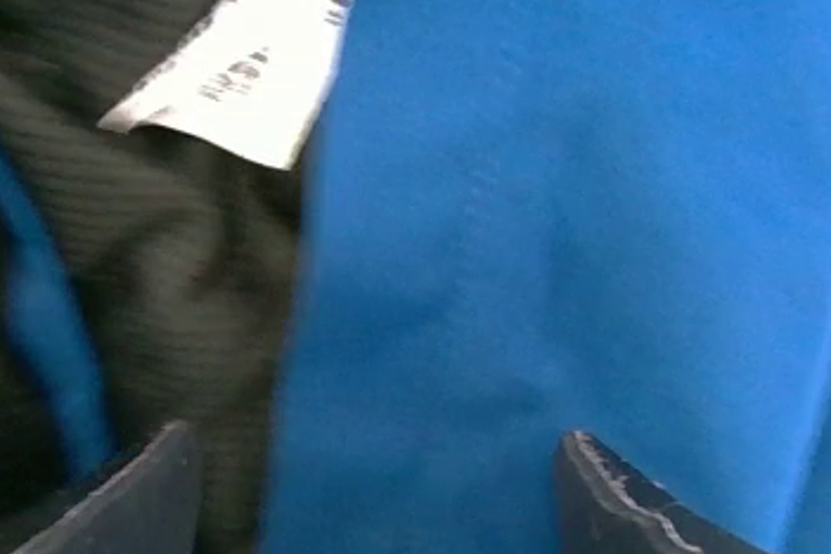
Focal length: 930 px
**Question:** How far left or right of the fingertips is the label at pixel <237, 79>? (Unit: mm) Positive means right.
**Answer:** -20

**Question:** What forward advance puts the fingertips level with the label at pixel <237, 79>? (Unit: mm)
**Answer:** 37

